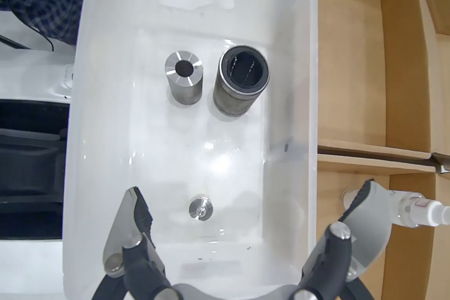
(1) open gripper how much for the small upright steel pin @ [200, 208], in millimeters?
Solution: 26
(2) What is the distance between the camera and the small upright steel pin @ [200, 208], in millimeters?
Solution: 195
